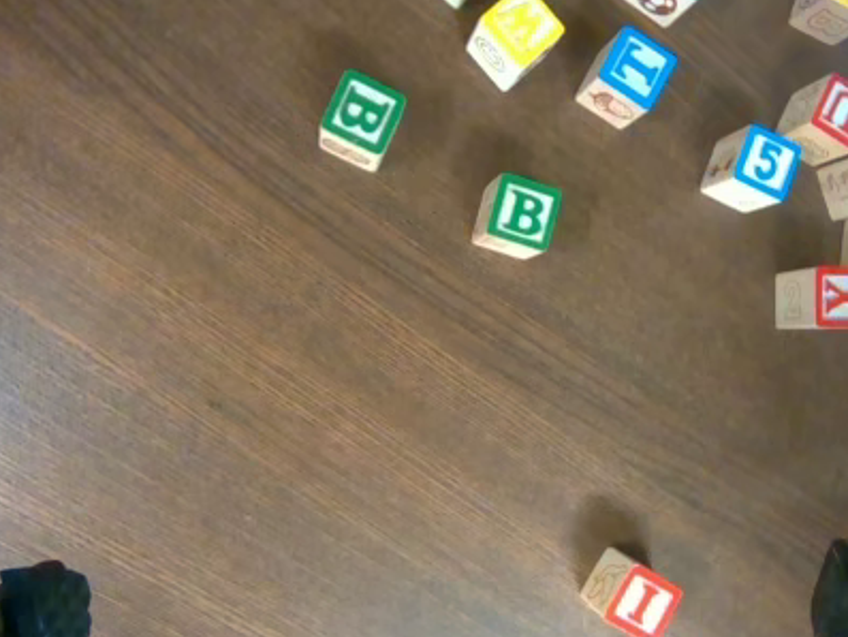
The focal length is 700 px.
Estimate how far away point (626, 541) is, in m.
0.359
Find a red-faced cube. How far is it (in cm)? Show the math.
Position in the image: (631, 597)
Edge pixels: (614, 623), (649, 570)
Span in the image = sqrt((649 - 614)^2 + (623 - 570)^2) = 64 px
True span: about 3.0 cm
Depth = focal length * true span / span in the image = 700 * 3.0 / 64 = 32.8 cm
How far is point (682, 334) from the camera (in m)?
0.364
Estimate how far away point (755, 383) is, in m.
0.370
